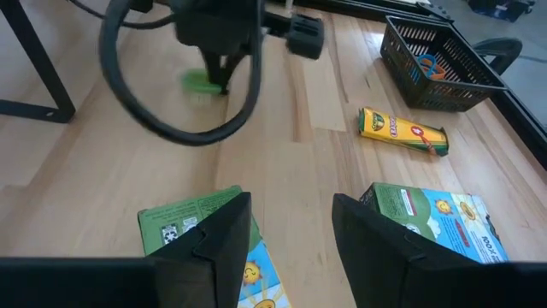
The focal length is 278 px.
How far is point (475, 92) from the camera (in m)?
0.335
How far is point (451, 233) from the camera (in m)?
0.218
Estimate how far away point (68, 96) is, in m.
0.244
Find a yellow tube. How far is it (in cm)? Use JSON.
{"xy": [402, 129], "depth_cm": 30.8}
